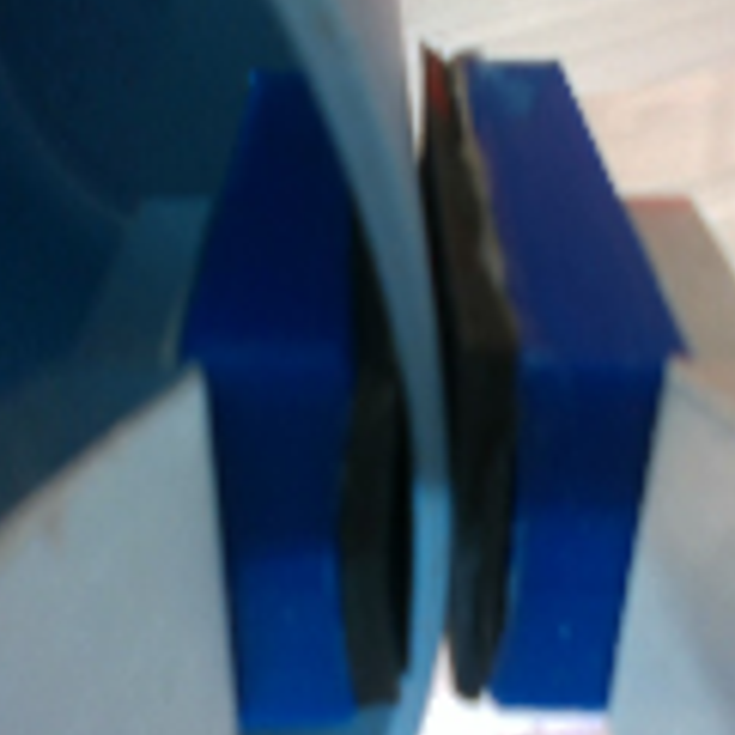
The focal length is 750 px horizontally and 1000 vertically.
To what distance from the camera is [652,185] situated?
0.369 meters

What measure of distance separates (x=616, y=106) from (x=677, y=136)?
0.107ft

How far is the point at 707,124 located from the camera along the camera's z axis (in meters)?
0.357

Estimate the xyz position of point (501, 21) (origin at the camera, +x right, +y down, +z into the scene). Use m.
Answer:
(0.060, -0.116, 0.336)

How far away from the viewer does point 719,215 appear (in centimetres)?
37.2

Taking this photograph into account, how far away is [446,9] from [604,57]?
0.243 ft

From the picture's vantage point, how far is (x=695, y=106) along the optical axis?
1.160ft

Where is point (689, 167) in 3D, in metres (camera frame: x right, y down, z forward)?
(0.155, -0.072, 0.364)

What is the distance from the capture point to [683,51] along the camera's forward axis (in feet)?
1.129

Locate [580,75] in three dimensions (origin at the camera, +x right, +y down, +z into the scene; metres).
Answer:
(0.097, -0.100, 0.345)

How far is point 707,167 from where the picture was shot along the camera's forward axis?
0.364 metres

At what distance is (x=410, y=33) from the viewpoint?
33.8cm

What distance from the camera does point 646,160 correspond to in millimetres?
365

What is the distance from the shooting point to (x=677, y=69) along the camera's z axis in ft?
1.138
